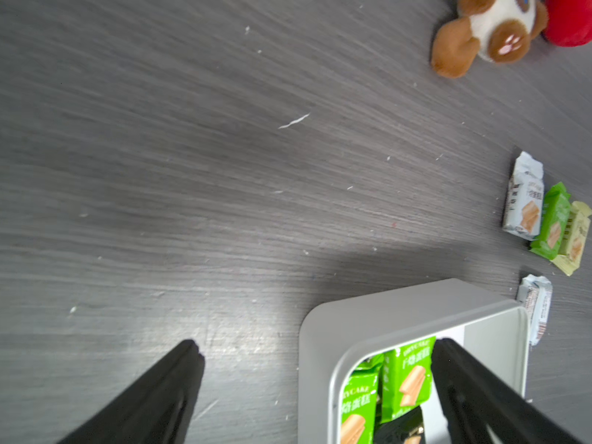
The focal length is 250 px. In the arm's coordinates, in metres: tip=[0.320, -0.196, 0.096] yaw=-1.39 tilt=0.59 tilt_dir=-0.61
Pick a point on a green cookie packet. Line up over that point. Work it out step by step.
Green cookie packet: pixel (555, 204)
Going straight down, the gripper lands at: (257, 288)
Offset right in the picture ≈ 0.343 m
Offset up in the picture ≈ 0.050 m
Picture right, in the arm's axes = (cos(yaw), sin(yaw)) = (cos(-1.39), sin(-1.39)) = (0.180, -0.984)
Picture up, in the arm's axes = (-sin(yaw), cos(yaw)) = (0.984, 0.180)
Move = offset right × picture right + offset up × picture up = 0.343 × (0.180, -0.984) + 0.050 × (0.984, 0.180) = (0.111, -0.329) m
Goal = tip + move = (0.320, -0.196) + (0.111, -0.329) = (0.431, -0.525) m
Distance to move = √(0.111² + (-0.329)²) = 0.347 m
Lined up before the move (within 0.02 m)? 0.347 ≥ 0.02, so no
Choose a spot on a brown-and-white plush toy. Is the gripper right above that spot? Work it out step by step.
Brown-and-white plush toy: pixel (494, 28)
Going straight down, the gripper lands at: (257, 288)
Offset right in the picture ≈ 0.185 m
Offset up in the picture ≈ 0.185 m
Picture right, in the arm's axes = (cos(yaw), sin(yaw)) = (cos(-1.39), sin(-1.39)) = (0.180, -0.984)
Picture up, in the arm's axes = (-sin(yaw), cos(yaw)) = (0.984, 0.180)
Move = offset right × picture right + offset up × picture up = 0.185 × (0.180, -0.984) + 0.185 × (0.984, 0.180) = (0.215, -0.149) m
Goal = tip + move = (0.320, -0.196) + (0.215, -0.149) = (0.535, -0.345) m
Distance to move = √(0.215² + (-0.149)²) = 0.262 m
Lined up (within 0.02 m)? 0.262 ≥ 0.02, so no
